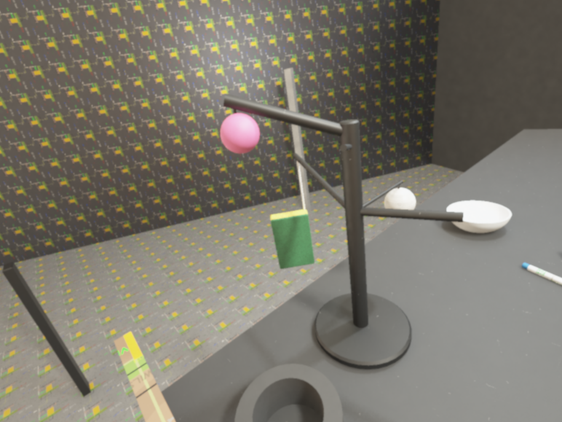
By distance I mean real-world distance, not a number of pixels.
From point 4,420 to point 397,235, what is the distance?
203.3 cm

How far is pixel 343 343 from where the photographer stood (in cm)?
40.5

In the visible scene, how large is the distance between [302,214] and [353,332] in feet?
0.675

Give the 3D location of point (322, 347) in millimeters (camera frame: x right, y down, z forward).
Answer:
(61, 198, 411)

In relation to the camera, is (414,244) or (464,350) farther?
(414,244)

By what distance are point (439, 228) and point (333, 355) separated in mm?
445

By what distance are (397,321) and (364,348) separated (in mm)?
73

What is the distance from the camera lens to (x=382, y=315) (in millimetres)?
441

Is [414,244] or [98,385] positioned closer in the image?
[414,244]

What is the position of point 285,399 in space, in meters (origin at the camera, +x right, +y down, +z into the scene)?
(0.006, 0.230, 0.347)

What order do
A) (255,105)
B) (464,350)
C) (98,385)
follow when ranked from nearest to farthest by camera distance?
(255,105)
(464,350)
(98,385)

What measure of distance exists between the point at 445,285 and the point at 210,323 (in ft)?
5.219

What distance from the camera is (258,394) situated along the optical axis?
0.320m

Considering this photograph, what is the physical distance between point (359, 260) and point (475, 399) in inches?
7.84

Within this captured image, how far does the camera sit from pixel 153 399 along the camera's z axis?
0.898 feet

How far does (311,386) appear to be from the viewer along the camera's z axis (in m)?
0.322

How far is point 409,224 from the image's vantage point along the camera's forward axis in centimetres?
71.7

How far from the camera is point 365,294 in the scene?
40.3 centimetres

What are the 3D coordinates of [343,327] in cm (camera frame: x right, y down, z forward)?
(9.5, 17.8, 43.1)

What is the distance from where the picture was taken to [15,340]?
6.393 feet

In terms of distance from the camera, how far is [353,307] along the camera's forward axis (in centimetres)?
41.8

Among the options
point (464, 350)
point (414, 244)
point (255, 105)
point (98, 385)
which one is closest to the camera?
point (255, 105)

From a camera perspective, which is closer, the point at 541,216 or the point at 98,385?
the point at 541,216
